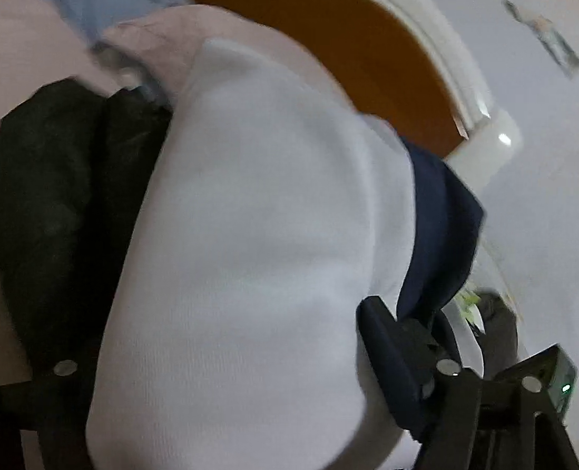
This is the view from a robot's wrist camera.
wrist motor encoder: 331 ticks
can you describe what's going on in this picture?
a bunched-up piece of white and navy fabric fills most of the view, with black gripper parts along the bottom edge. there's something dark on the left, and behind it all is a blurry background with a brownish-orange curved shape and pale surfaces.

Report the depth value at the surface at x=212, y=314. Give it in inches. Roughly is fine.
3 in

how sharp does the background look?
the background is pretty blurry and out of focus.

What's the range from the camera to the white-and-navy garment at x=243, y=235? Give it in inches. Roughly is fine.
3 in

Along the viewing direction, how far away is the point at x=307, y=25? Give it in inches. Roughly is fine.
24 in

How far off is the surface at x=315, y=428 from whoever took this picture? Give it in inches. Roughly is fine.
3 in

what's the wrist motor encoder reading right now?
331 ticks

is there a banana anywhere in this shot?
no, there isn't one

